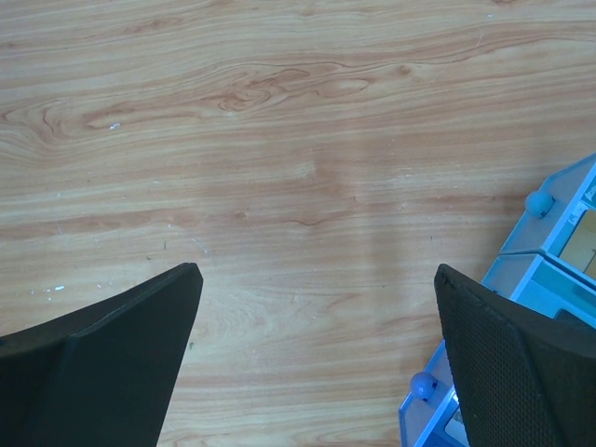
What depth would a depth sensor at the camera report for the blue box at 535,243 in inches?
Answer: 9 inches
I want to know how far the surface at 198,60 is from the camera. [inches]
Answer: 14 inches
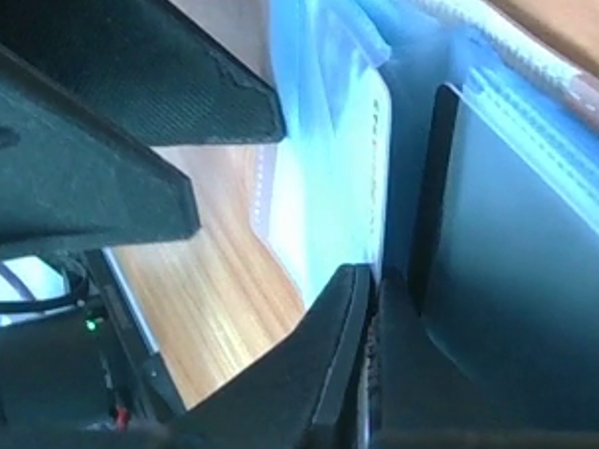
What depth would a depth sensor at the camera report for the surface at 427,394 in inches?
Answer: 3 inches
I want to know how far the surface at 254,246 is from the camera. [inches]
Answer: 10 inches
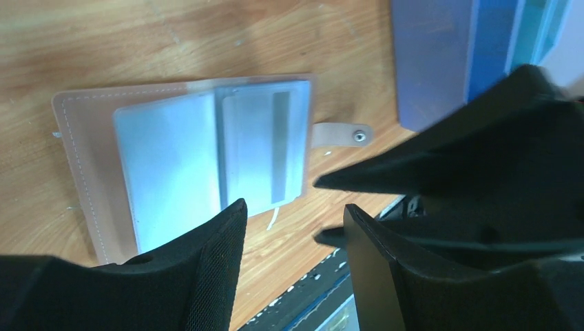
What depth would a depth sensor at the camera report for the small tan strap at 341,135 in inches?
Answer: 10 inches
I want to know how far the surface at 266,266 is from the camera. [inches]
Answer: 11 inches
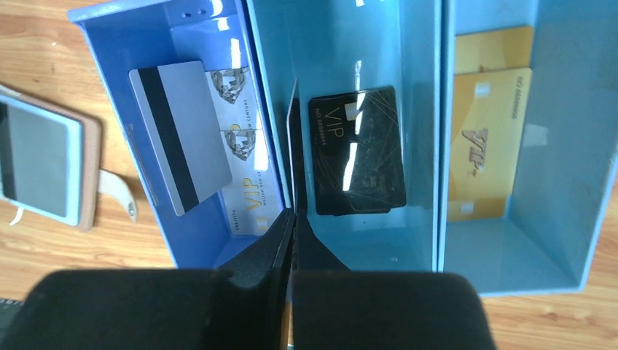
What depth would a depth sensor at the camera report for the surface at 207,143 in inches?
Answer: 8 inches
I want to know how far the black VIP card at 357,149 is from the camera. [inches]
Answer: 8 inches
